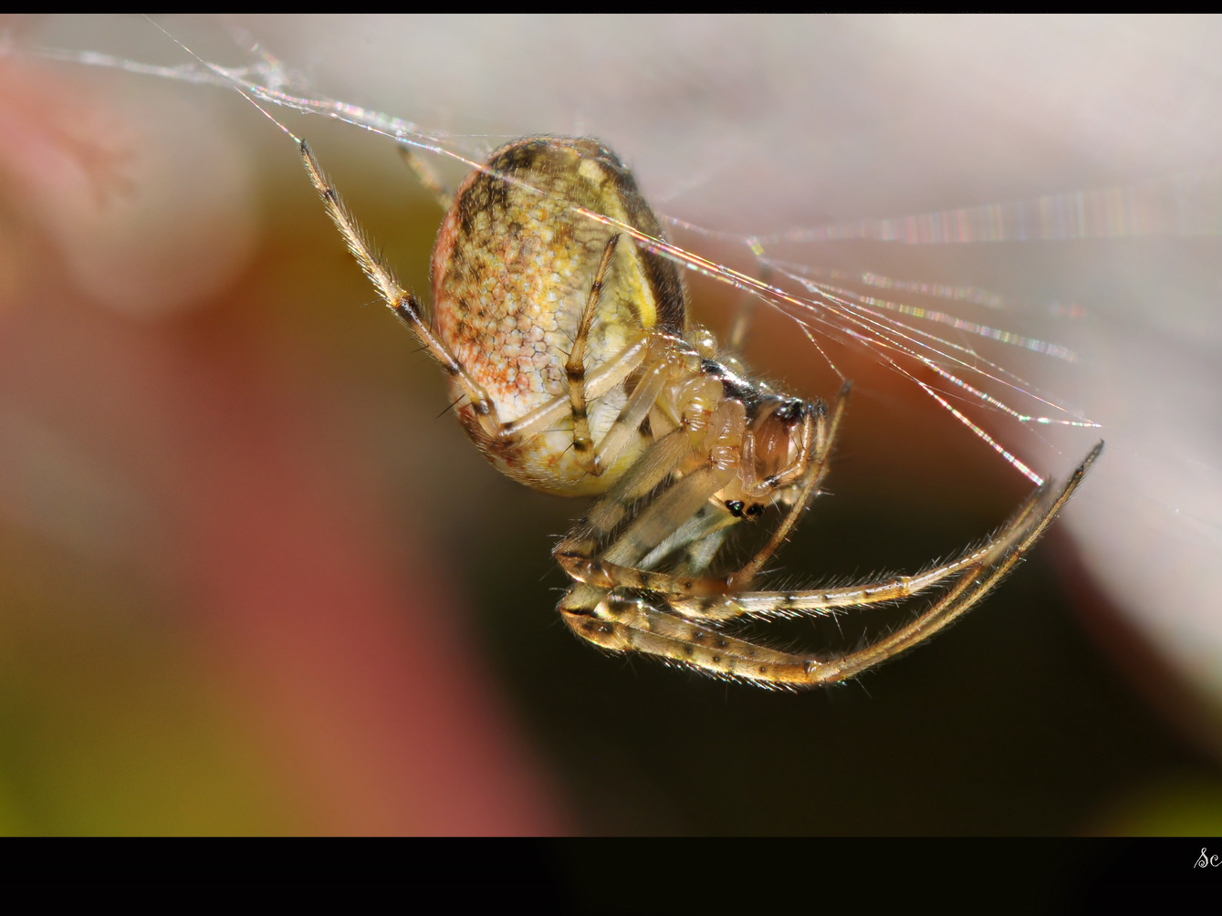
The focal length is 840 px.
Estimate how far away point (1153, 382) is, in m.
0.02
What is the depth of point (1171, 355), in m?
0.02
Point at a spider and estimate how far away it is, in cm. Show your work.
Location: (641, 420)
Edge pixels: (305, 147), (880, 659)
Apparent span = √((880 - 305)² + (659 - 147)²) = 770 px
Actual span ≈ 1.1 cm
Distance = focal length × actual span / apparent span = 840 × 1.1 / 770 = 1.2 cm
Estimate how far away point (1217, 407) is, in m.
0.02
